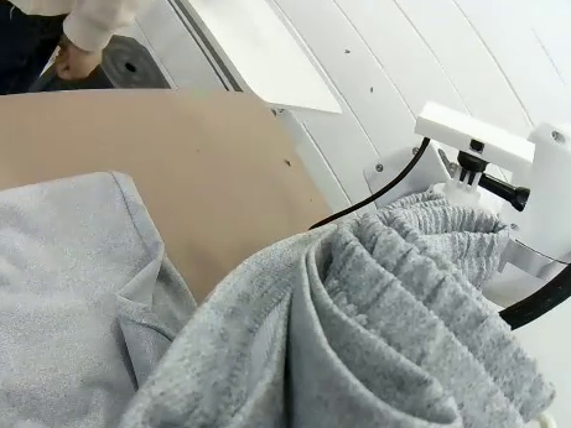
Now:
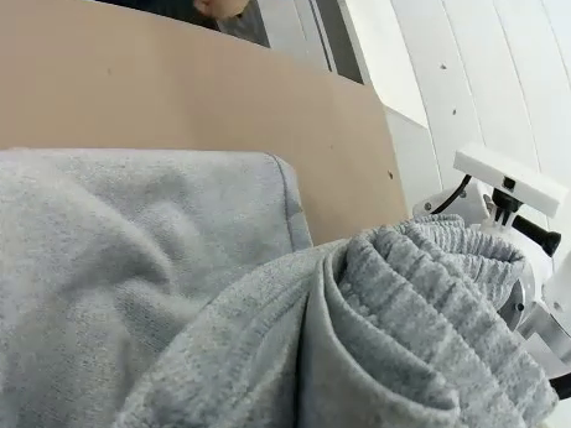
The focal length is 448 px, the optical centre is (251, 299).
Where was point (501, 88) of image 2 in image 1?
[407, 52]
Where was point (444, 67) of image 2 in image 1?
[348, 51]
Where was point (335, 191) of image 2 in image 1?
[203, 187]
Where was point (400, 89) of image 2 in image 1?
[292, 84]
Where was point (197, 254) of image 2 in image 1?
[42, 260]
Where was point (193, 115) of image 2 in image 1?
[24, 160]
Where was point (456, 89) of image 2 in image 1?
[366, 68]
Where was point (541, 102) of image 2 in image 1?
[450, 49]
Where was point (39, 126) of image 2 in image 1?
out of view
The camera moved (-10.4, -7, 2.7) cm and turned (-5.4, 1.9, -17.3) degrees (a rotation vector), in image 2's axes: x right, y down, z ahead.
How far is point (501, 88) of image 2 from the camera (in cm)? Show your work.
Same point in image 1: (407, 52)
Lens distortion: too large to triangulate
Depth ≈ 126.1 cm
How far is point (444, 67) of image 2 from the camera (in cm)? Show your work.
Same point in image 1: (348, 51)
Lens distortion: too large to triangulate
Depth ≈ 132.1 cm
